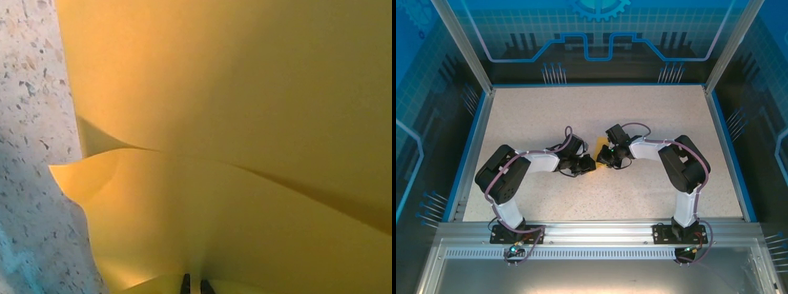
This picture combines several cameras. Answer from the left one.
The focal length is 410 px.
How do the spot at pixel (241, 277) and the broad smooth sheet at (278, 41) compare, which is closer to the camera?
broad smooth sheet at (278, 41)

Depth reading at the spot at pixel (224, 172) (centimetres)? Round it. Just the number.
7

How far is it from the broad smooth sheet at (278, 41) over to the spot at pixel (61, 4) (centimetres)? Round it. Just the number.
5

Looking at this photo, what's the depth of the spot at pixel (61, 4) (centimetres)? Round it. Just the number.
8

